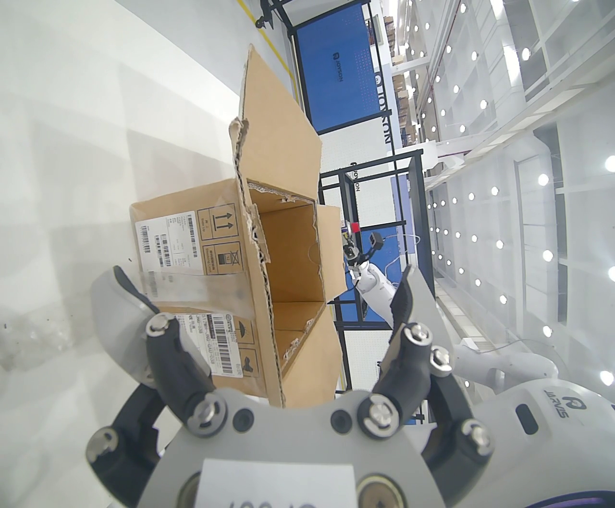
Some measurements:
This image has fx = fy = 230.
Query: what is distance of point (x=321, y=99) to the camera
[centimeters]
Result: Looks like 301.9cm.
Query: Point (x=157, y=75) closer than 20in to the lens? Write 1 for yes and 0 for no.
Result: 1
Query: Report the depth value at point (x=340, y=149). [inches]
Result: Depth: 118.8in.
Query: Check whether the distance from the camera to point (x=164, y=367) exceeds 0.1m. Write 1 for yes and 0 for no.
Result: 0
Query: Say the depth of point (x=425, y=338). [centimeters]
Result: 7.8cm.
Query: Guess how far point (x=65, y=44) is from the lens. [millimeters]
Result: 209mm.
